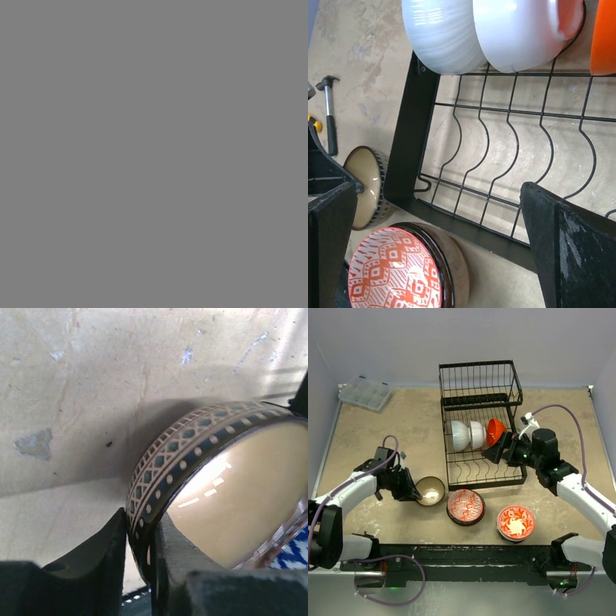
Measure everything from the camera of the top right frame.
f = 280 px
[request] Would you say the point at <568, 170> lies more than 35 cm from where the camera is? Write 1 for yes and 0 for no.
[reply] 0
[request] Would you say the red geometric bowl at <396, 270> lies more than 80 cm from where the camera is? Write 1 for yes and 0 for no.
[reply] 0
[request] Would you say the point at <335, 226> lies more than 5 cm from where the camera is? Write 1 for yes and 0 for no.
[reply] 1
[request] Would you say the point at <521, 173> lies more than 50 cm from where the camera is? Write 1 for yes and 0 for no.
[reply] 0
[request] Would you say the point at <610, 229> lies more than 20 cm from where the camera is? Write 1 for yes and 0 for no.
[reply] 0
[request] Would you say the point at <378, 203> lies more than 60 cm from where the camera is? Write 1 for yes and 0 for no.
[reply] 0
